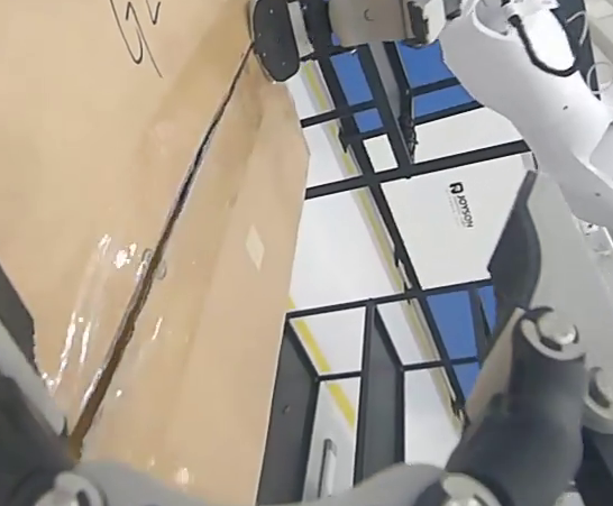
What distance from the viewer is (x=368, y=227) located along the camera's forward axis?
3.734 meters

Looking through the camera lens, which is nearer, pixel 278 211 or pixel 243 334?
pixel 243 334

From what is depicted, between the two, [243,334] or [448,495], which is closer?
[448,495]

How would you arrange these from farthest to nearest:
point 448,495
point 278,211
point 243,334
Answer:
point 278,211, point 243,334, point 448,495

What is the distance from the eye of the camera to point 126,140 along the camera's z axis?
19.8 cm

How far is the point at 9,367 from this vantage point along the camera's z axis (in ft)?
0.240

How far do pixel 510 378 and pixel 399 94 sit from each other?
1.182 meters

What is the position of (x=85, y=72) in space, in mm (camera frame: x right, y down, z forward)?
(-79, -64, 180)

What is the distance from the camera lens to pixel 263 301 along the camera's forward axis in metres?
0.290

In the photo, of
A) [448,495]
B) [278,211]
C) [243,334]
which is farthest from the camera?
[278,211]

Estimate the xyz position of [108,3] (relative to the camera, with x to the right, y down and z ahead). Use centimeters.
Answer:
(-7.9, -9.8, 19.6)

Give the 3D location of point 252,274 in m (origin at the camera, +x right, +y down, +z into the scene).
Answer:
(-0.028, 0.011, 0.282)

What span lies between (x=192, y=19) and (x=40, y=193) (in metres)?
0.161

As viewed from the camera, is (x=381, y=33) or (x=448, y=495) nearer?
(x=448, y=495)

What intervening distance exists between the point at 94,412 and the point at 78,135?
0.087 m

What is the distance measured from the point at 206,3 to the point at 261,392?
0.681 ft

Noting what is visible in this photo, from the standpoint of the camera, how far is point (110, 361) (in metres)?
0.169

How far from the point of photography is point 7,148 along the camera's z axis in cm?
13.4

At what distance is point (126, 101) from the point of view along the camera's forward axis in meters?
0.201

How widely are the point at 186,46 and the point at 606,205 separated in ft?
1.685

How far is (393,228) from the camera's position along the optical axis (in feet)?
13.035

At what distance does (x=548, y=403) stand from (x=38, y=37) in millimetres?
170

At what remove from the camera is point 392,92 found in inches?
42.34
